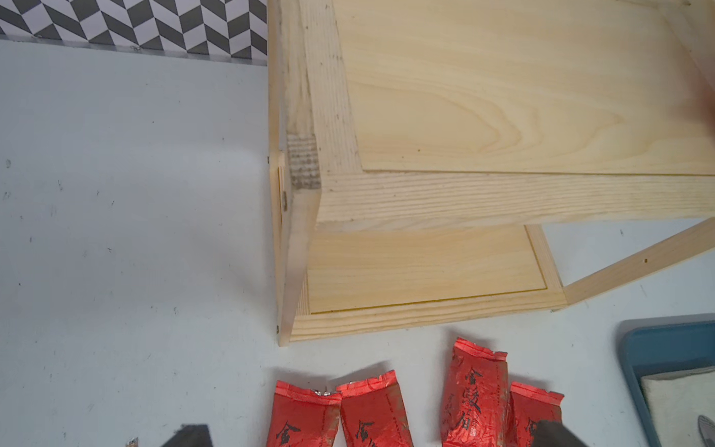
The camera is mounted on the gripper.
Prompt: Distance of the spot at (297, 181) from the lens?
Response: about 10.0 cm

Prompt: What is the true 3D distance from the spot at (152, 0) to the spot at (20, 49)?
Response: about 14.4 cm

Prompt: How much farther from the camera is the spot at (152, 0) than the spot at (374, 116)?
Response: about 22.3 cm

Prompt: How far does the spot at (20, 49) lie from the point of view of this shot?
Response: about 35.6 cm

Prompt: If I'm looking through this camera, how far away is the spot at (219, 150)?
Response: about 36.5 cm

